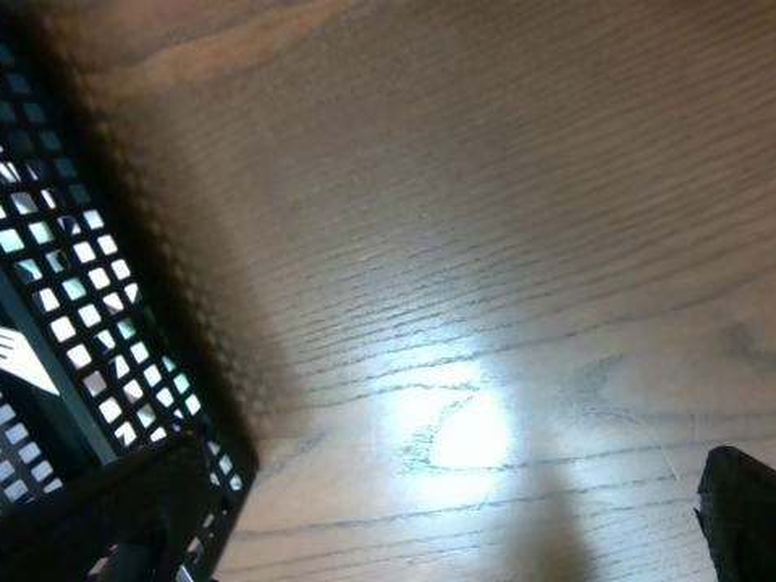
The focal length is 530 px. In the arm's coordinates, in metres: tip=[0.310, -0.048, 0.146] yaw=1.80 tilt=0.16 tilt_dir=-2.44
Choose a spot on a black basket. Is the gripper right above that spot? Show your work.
Black basket: pixel (46, 272)
Where the gripper would land: (475, 265)
Gap right in the picture ≈ -0.162 m
Gap up in the picture ≈ 0.010 m
Picture right, in the arm's axes = (cos(yaw), sin(yaw)) = (cos(1.80), sin(1.80)) = (-0.227, 0.974)
Picture up, in the arm's axes = (-sin(yaw), cos(yaw)) = (-0.974, -0.227)
Move = gap right * picture right + gap up * picture up = -0.162 * (-0.227, 0.974) + 0.010 * (-0.974, -0.227) = (0.027, -0.160) m
Target = tip + move = (0.310, -0.048) + (0.027, -0.160) = (0.337, -0.208) m
Distance to move = sqrt(0.027^2 + (-0.160)^2) = 0.162 m
Lined up (within 0.02 m)? 0.162 >= 0.02, so no
